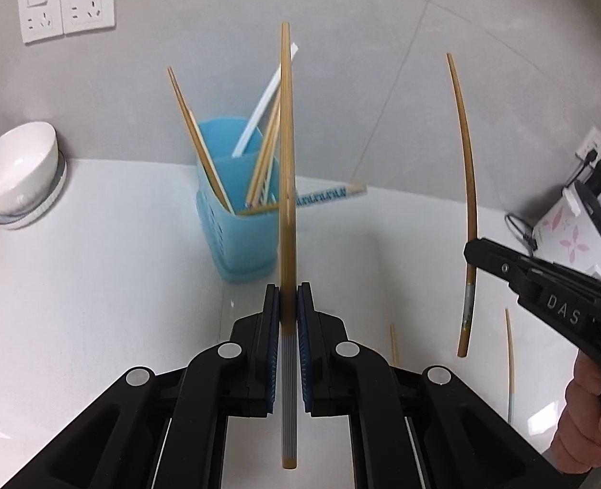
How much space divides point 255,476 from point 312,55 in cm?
48.8

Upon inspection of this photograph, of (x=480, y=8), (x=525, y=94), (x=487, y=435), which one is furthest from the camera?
(x=525, y=94)

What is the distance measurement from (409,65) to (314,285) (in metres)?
0.323

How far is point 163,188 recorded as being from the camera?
1.351 ft

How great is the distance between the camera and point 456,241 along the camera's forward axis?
498 millimetres

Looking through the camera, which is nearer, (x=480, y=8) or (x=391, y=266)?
(x=480, y=8)

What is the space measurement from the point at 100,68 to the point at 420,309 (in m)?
0.568

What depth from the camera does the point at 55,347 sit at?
245 mm

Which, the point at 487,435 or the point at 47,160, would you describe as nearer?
the point at 487,435

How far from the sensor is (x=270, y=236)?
297 millimetres

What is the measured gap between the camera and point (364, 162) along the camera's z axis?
0.467 metres

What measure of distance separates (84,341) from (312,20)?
1.522 feet

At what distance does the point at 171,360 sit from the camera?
0.942 ft

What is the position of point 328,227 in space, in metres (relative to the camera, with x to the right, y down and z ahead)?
(0.042, -0.026, 0.445)

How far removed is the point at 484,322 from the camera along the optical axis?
411 mm

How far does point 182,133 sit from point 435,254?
1.484 ft

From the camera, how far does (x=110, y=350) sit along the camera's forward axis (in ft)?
0.888

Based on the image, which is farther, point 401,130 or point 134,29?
point 401,130

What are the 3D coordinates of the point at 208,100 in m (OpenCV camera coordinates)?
(-0.124, -0.194, 0.353)

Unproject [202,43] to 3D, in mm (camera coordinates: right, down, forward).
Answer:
(-117, -242, 282)

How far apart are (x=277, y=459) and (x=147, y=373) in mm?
271

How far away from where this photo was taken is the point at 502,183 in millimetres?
518

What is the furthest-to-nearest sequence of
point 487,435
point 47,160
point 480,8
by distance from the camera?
point 47,160 → point 480,8 → point 487,435
